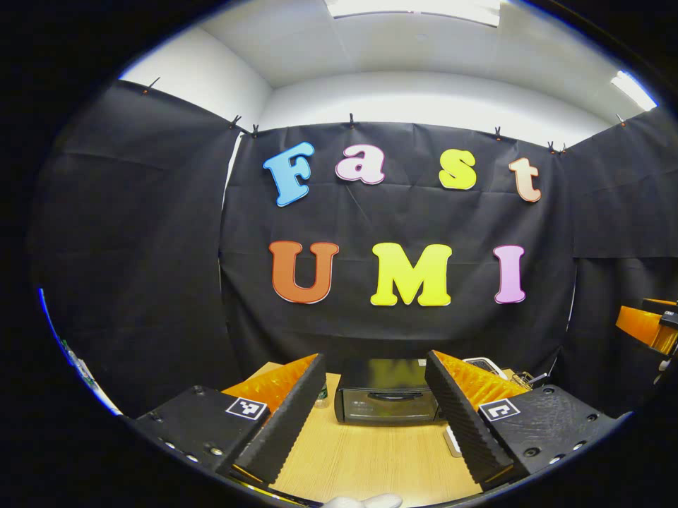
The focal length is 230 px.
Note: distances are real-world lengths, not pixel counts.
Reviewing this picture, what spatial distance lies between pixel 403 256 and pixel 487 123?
994 millimetres

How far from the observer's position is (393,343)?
33.00 inches

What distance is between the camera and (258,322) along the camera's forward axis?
94.4 centimetres

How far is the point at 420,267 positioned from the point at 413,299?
5.98 inches

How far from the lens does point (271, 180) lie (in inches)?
39.96

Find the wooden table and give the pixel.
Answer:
[369,458]

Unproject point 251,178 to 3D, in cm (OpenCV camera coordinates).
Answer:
(-44.7, -42.1, 100.4)

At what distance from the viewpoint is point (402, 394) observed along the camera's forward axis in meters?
0.425

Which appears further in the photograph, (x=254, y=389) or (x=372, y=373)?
(x=372, y=373)

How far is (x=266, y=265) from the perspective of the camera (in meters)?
0.969

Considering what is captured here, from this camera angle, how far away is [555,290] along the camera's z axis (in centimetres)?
63.9

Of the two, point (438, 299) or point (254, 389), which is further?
point (438, 299)

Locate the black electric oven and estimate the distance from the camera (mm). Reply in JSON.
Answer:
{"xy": [387, 401], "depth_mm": 421}

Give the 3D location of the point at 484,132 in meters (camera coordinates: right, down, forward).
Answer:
(0.697, -0.727, 0.814)

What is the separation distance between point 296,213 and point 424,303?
2.302 feet

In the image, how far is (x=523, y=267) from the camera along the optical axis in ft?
2.375

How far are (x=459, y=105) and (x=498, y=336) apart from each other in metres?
1.406

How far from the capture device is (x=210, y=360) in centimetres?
80.6

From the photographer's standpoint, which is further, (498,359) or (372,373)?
(498,359)
